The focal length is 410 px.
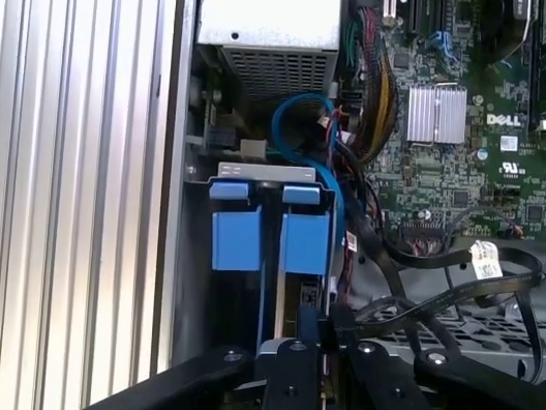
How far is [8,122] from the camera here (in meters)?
0.360

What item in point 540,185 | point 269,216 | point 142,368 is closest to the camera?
point 269,216

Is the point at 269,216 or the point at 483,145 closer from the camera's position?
the point at 269,216

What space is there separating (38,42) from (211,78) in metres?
0.246

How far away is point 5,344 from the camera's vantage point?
0.359 m

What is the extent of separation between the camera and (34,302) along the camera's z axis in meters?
0.357

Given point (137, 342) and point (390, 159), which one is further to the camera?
point (137, 342)

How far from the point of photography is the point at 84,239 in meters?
0.355

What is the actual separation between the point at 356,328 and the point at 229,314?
6.07 inches

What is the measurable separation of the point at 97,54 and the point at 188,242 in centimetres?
23.9

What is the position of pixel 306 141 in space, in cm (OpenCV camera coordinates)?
(2.2, -4.1, 26.2)

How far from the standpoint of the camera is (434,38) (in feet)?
0.977

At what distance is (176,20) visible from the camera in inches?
6.92

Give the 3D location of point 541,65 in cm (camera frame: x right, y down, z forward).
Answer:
(20.2, -10.5, 29.4)

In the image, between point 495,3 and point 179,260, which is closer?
point 179,260

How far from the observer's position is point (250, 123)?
0.871 feet

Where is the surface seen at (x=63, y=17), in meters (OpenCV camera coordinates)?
(-0.183, -0.164, 0.358)

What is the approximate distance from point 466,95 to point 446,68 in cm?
2.6

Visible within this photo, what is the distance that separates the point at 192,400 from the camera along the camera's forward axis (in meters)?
0.099

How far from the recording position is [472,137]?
30.8 centimetres

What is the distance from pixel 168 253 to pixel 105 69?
0.807ft

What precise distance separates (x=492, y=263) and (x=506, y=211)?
0.127m

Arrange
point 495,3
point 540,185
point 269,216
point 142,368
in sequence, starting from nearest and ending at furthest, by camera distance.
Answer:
point 269,216
point 495,3
point 540,185
point 142,368
